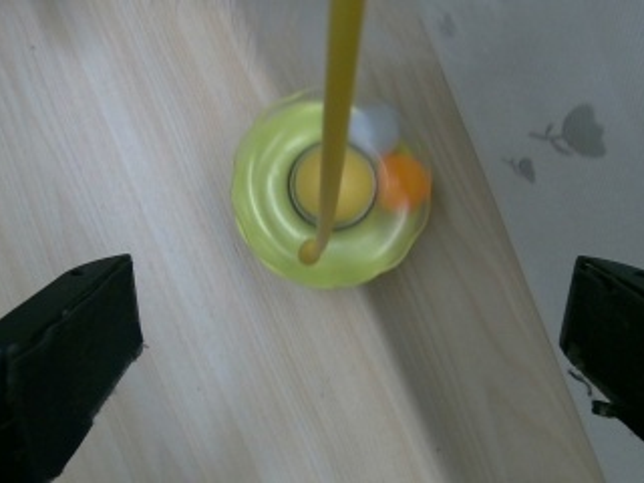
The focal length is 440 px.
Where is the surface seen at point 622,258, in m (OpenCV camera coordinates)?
(0.105, 0.006, 0.154)

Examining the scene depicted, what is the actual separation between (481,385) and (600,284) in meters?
0.178

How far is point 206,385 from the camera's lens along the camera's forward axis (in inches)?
9.19

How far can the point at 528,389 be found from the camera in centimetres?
23.9

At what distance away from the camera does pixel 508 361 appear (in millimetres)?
239

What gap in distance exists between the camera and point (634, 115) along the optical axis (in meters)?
0.126

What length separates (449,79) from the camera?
230 millimetres

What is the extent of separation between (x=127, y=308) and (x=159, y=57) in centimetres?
19.5

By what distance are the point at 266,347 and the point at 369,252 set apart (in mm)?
86

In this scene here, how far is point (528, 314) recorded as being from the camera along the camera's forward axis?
239 millimetres

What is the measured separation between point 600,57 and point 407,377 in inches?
6.72

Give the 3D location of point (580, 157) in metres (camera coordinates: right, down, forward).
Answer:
(0.091, -0.029, 0.155)

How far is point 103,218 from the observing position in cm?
23.2

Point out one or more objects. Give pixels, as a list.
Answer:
- orange ball (405, 182)
- yellow rod (337, 111)

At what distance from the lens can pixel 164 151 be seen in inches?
9.19
